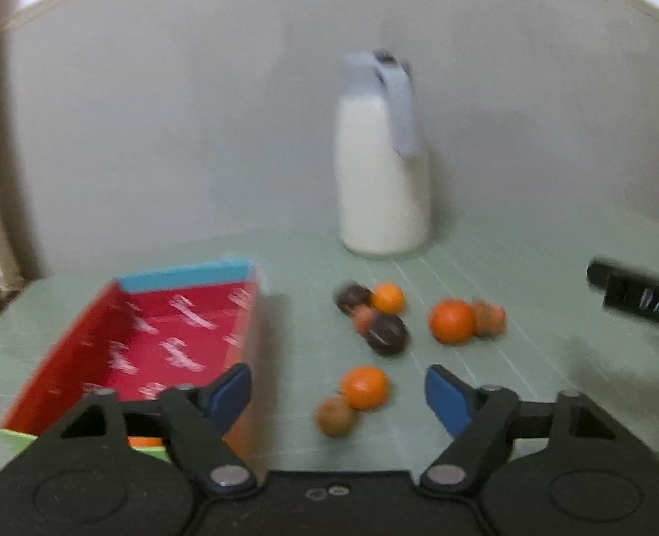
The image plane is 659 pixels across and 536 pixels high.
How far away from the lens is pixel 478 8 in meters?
0.480

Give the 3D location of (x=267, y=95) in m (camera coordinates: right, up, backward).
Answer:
(-0.098, 0.267, -0.521)

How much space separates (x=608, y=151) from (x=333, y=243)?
0.636 metres

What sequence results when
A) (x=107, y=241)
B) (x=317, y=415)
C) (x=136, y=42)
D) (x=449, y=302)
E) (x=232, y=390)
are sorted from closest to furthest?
(x=232, y=390)
(x=317, y=415)
(x=449, y=302)
(x=136, y=42)
(x=107, y=241)

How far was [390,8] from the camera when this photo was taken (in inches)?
18.83

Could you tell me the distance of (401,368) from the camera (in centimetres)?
27.9

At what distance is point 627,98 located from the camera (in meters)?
0.549

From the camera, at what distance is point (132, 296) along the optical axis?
361 millimetres

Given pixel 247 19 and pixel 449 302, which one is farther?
pixel 247 19

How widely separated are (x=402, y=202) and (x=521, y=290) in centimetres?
17.8

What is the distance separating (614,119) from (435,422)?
0.773m

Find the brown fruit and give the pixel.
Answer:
(335, 416)

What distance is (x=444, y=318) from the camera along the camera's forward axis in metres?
0.289

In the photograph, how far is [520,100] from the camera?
0.549 m

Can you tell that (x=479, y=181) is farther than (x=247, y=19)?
Yes

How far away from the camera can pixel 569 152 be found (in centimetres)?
59.1

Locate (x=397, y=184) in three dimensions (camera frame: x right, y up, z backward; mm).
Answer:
(82, 101, -432)

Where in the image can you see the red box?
(171, 338)

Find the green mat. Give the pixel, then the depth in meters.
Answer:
[546, 294], 0.352 meters

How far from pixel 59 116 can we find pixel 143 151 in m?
0.198
